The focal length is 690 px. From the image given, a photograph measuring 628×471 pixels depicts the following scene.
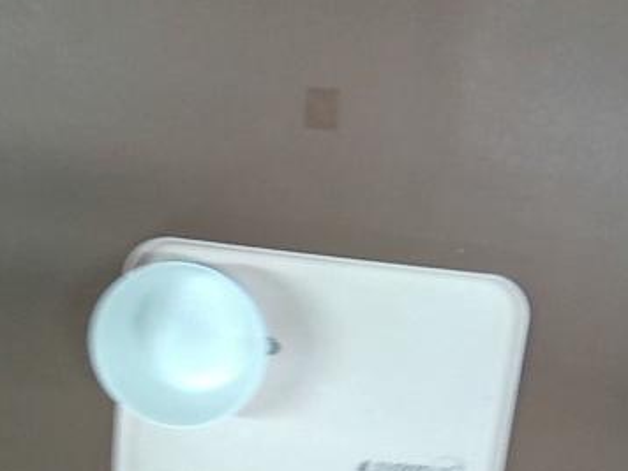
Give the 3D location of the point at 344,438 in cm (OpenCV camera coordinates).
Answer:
(2.5, 16.3, 54.1)

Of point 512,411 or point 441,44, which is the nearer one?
point 441,44

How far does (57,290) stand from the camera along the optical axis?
53.5 centimetres

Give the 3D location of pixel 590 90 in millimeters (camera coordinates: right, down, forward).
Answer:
(206, -108, 497)

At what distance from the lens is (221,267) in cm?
52.4

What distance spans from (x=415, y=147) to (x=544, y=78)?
10.8 centimetres

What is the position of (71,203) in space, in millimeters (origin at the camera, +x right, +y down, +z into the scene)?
(-177, -23, 526)

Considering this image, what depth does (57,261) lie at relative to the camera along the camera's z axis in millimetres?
532

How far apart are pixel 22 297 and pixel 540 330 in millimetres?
399

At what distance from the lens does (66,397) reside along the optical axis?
0.547 metres

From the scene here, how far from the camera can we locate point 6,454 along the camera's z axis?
555 mm

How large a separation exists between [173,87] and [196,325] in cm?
17.4

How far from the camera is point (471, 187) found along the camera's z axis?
0.511 m

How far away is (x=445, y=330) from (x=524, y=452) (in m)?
0.126

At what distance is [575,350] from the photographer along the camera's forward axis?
20.64 inches

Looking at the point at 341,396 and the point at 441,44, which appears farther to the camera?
the point at 341,396

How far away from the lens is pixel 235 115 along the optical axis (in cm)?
51.1

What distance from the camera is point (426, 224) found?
516mm

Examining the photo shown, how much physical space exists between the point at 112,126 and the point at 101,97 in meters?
0.021

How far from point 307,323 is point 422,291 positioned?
0.301 ft
